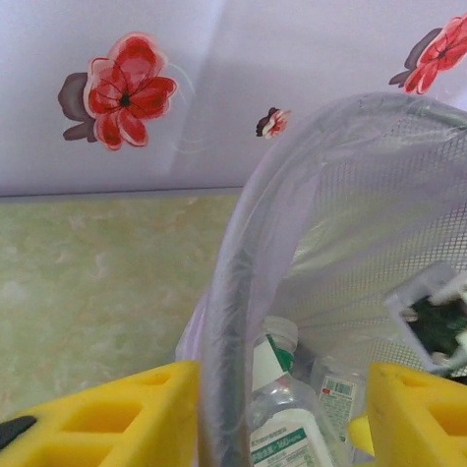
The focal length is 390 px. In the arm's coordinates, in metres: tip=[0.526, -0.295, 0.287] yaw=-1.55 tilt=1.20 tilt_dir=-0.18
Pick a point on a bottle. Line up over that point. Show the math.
Bottle: at (294, 437)
Going straight down, the gripper lands at: (123, 462)
Gap right in the picture ≈ 0.116 m
Gap up in the picture ≈ 0.021 m
Picture right, in the arm's axes = (cos(yaw), sin(yaw)) = (cos(-1.55), sin(-1.55)) = (0.021, -1.000)
Picture up, in the arm's axes = (-sin(yaw), cos(yaw)) = (1.000, 0.021)
Move = gap right × picture right + gap up × picture up = 0.116 × (0.021, -1.000) + 0.021 × (1.000, 0.021) = (0.023, -0.116) m
Target = tip + move = (0.526, -0.295) + (0.023, -0.116) = (0.549, -0.411) m
Length of the move = √(0.023² + (-0.116)²) = 0.118 m
Lined up before the move (within 0.02 m)? 0.118 ≥ 0.02, so no
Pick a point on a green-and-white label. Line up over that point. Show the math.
Green-and-white label: at (337, 393)
Going straight down, the gripper lands at: (123, 462)
Gap right in the picture ≈ 0.143 m
Gap up in the picture ≈ 0.051 m
Picture right, in the arm's axes = (cos(yaw), sin(yaw)) = (cos(-1.55), sin(-1.55)) = (0.021, -1.000)
Picture up, in the arm's axes = (-sin(yaw), cos(yaw)) = (1.000, 0.021)
Move = gap right × picture right + gap up × picture up = 0.143 × (0.021, -1.000) + 0.051 × (1.000, 0.021) = (0.054, -0.142) m
Target = tip + move = (0.526, -0.295) + (0.054, -0.142) = (0.580, -0.437) m
Length of the move = √(0.054² + (-0.142)²) = 0.152 m
Lined up before the move (within 0.02 m)? 0.152 ≥ 0.02, so no
